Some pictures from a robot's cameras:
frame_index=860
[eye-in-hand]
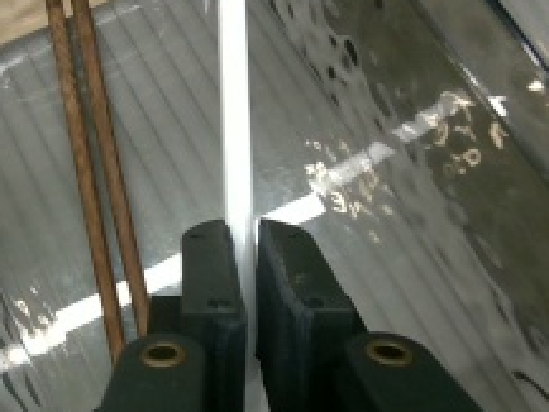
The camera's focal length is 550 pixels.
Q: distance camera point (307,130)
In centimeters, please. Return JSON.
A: {"value_cm": 22.4}
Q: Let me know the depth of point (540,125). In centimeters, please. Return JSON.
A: {"value_cm": 15.3}
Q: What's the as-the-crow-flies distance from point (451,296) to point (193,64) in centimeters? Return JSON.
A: {"value_cm": 13.5}
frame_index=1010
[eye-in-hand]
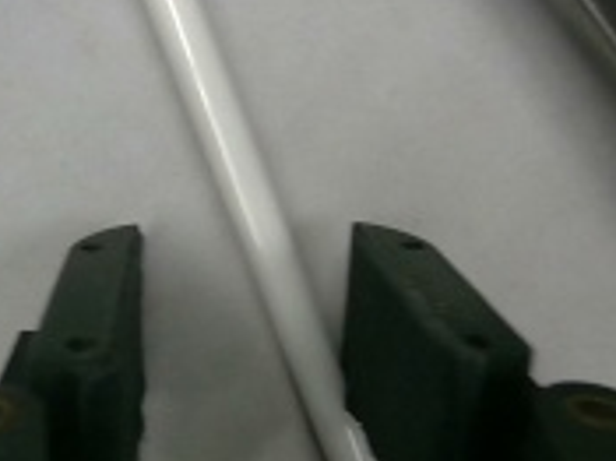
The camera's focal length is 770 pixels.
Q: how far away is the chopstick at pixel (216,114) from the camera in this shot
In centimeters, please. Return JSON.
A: {"value_cm": 11.3}
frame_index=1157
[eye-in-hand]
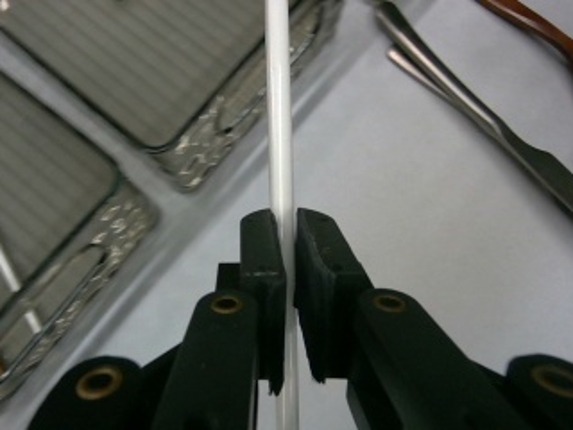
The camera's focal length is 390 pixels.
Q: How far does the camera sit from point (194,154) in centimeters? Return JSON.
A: {"value_cm": 18.5}
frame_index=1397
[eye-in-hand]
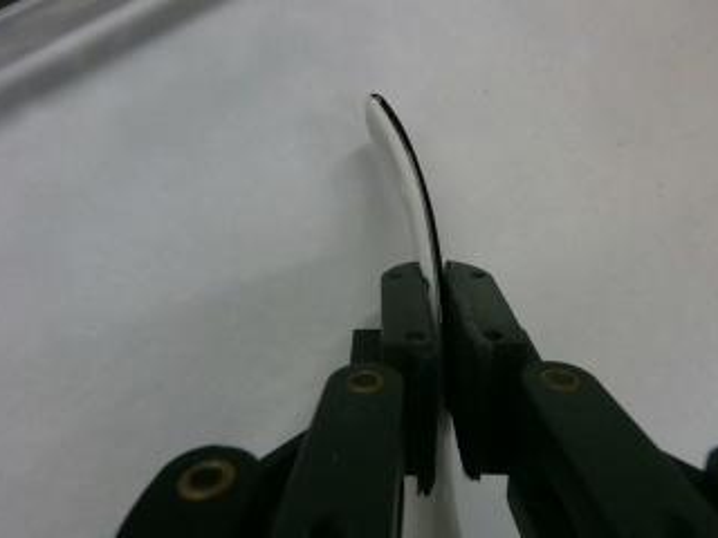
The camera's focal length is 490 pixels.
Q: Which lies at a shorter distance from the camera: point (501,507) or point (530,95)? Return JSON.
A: {"value": "point (501,507)"}
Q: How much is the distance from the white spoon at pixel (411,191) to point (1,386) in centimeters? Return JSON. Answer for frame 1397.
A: {"value_cm": 10.0}
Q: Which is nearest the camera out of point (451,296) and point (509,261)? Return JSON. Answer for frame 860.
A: {"value": "point (509,261)"}
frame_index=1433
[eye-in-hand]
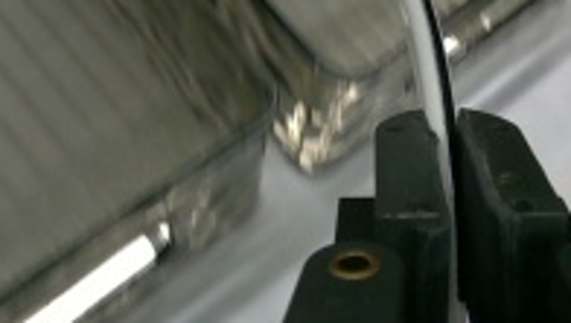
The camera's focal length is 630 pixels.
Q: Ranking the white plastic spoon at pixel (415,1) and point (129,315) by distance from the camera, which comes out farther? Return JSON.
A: {"value": "point (129,315)"}
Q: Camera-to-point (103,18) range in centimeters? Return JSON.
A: {"value_cm": 23.6}
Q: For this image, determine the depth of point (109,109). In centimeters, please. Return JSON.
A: {"value_cm": 22.5}
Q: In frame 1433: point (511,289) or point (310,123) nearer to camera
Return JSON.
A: {"value": "point (511,289)"}
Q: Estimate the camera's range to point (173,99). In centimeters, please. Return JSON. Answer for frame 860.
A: {"value_cm": 22.1}
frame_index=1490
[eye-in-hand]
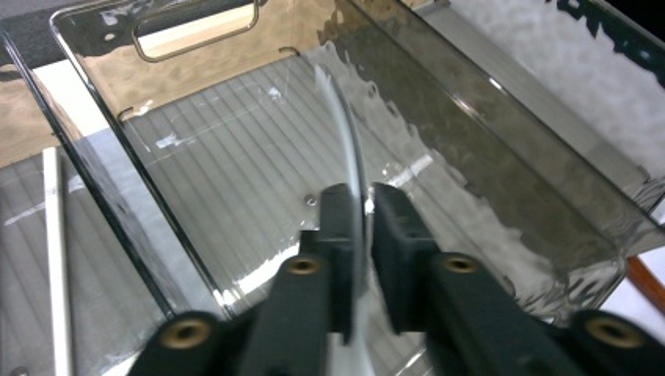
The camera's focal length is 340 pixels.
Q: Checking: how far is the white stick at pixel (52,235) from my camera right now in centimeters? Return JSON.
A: {"value_cm": 18.7}
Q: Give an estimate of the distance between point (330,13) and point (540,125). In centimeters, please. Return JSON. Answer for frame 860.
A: {"value_cm": 8.3}
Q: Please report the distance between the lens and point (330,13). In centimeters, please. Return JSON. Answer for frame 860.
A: {"value_cm": 20.1}
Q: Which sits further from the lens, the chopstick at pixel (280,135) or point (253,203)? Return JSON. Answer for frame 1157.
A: {"value": "point (253,203)"}
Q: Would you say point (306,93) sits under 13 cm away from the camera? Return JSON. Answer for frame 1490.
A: {"value": false}
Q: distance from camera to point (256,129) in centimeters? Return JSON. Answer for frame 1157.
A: {"value_cm": 24.1}
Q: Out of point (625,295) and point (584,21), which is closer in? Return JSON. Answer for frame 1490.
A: {"value": "point (625,295)"}
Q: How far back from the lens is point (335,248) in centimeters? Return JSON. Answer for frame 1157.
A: {"value_cm": 8.3}
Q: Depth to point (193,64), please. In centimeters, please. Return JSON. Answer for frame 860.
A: {"value_cm": 22.7}
